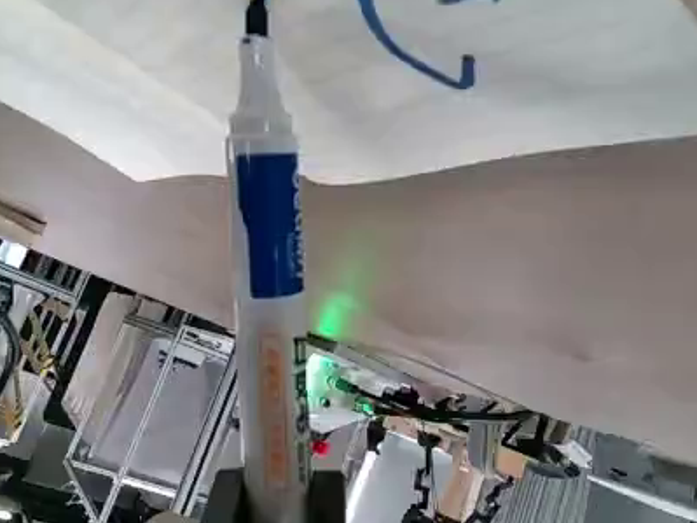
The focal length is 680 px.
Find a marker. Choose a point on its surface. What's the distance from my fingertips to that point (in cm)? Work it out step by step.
Where the fingertips would meet: pixel (284, 497), depth: about 15.6 cm
Marker: pixel (271, 352), depth: about 13.0 cm
Forward = object depth - fingertip depth = 13.0 - 15.6 = -2.6 cm
Right of the fingertips: about -0.1 cm
Down from the fingertips: about -3.7 cm
Total distance = sqrt(forward^2 + right^2 + down^2) = sqrt((-2.6)^2 + (-0.1)^2 + (-3.7)^2) = 4.5 cm
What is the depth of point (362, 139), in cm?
17.6
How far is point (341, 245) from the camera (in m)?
0.35
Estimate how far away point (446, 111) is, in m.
0.15
